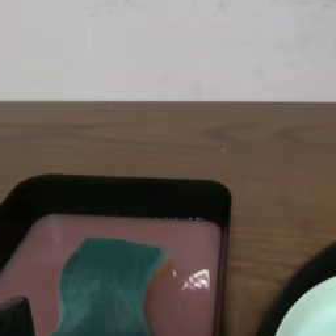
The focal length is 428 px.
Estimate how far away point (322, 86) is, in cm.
58.4
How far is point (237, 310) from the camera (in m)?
0.300
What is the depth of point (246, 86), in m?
0.592
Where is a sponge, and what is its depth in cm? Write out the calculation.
Pixel: (98, 315)
Edges: (60, 307), (148, 324)
Size in pixels = √((148 − 60)² + (324 − 307)²) = 90 px
Physical size ≈ 5.8 cm
Distance from the camera = focal length × physical size ÷ size in pixels = 428 × 5.8 ÷ 90 = 27.6 cm
